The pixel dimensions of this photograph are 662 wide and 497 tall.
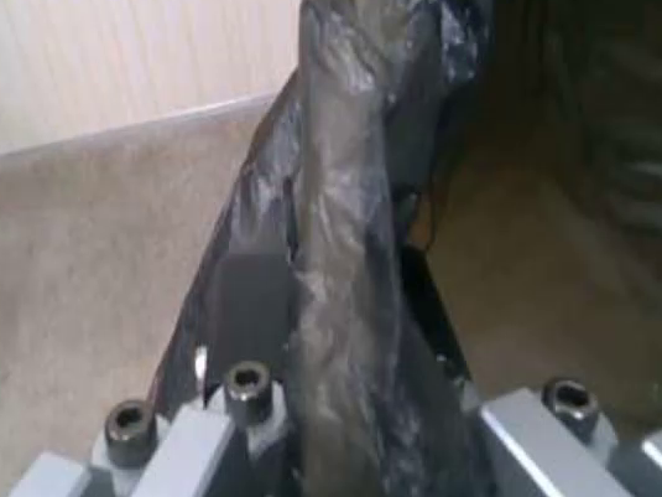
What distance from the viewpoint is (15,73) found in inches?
31.38

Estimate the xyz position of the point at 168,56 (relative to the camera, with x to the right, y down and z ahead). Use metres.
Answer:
(-0.226, -0.200, 0.824)

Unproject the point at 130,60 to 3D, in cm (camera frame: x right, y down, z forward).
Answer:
(-27.9, -19.6, 81.6)

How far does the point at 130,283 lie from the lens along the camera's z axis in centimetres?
72.5

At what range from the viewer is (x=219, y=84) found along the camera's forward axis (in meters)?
0.87

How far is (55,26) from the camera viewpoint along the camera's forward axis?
76.9 centimetres

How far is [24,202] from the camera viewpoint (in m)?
0.82

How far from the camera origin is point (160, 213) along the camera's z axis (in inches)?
31.00

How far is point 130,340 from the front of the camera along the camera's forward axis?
2.221 ft

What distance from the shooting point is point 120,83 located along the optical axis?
0.83 m

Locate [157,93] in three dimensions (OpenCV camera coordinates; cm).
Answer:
(-25.1, -16.8, 85.6)

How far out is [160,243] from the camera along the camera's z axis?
759mm

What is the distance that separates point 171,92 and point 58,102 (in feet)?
0.54
